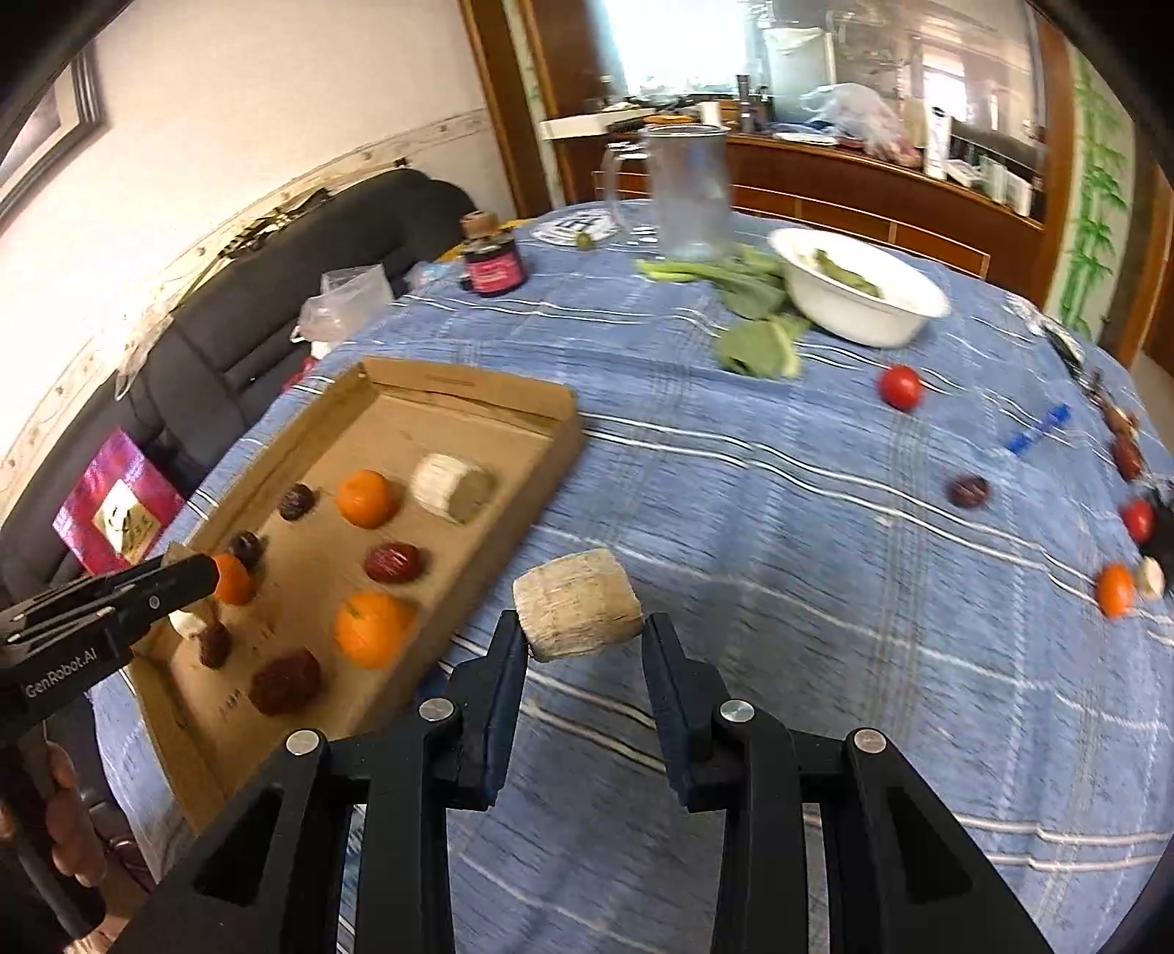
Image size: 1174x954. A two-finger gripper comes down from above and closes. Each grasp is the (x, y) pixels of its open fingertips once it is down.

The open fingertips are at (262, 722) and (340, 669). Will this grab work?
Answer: Yes

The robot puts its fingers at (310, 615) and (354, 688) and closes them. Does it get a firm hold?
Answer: No

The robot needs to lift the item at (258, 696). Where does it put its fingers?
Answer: [[245, 718], [359, 660]]

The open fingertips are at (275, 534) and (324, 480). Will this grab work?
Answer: Yes

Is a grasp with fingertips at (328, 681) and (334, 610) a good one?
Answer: No

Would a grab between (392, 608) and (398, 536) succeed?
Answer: Yes

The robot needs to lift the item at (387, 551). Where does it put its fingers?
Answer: [[393, 604], [400, 538]]

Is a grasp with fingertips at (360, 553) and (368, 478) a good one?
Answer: Yes

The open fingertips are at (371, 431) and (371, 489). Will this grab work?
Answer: No

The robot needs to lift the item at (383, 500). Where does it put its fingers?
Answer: [[333, 537], [415, 479]]

